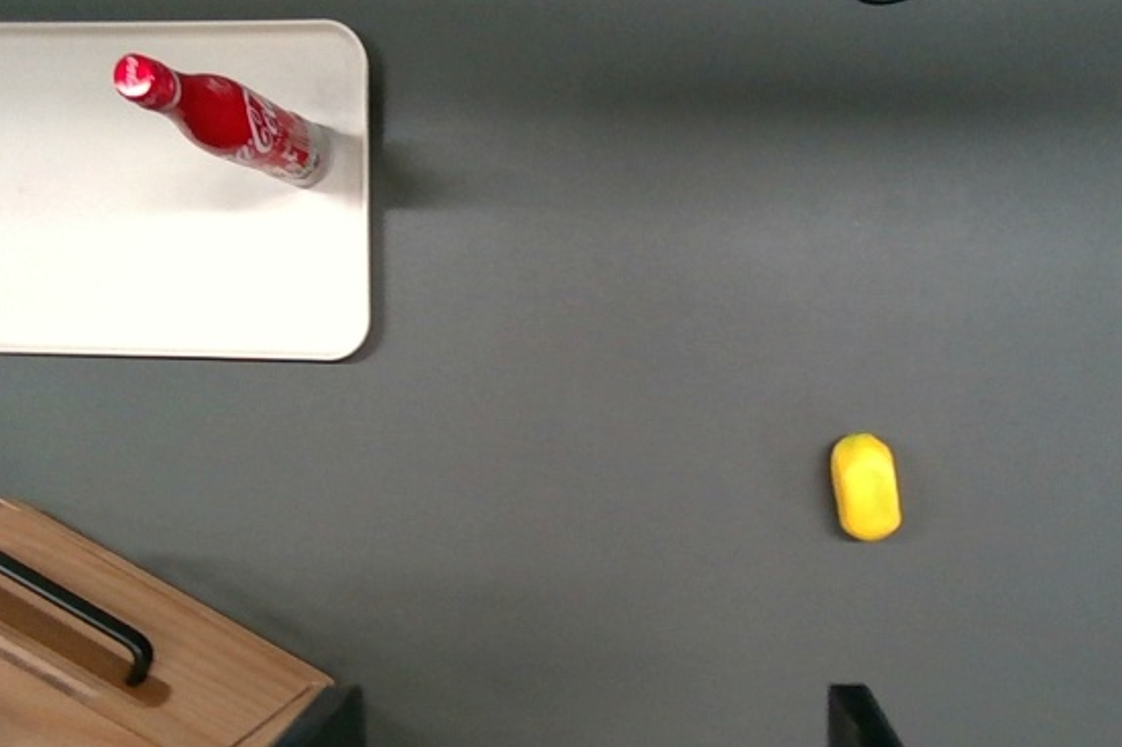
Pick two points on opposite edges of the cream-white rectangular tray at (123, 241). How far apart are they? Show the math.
Physical span ≈ 26.9 cm
Edges: (173, 23), (173, 355)
Span in the image = 355 − 23 = 332 px
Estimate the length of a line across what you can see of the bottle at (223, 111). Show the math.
Physical span ≈ 4.8 cm
Edges: (204, 149), (237, 84)
Span in the image = √((237 − 204)² + (149 − 84)²) = 73 px
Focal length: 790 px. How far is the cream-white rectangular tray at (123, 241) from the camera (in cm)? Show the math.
Depth = focal length × physical span / span in the image = 790 × 26.9 / 332 = 64.0 cm
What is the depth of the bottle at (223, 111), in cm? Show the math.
Depth = focal length × physical span / span in the image = 790 × 4.8 / 73 = 51.9 cm
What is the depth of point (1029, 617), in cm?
62.4
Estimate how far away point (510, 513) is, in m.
0.648
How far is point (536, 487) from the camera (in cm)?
64.4
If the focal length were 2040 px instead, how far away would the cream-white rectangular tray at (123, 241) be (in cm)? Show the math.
Depth = focal length × physical span / span in the image = 2040 × 26.9 / 332 = 165.3 cm
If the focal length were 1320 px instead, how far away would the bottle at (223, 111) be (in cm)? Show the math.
Depth = focal length × physical span / span in the image = 1320 × 4.8 / 73 = 86.8 cm
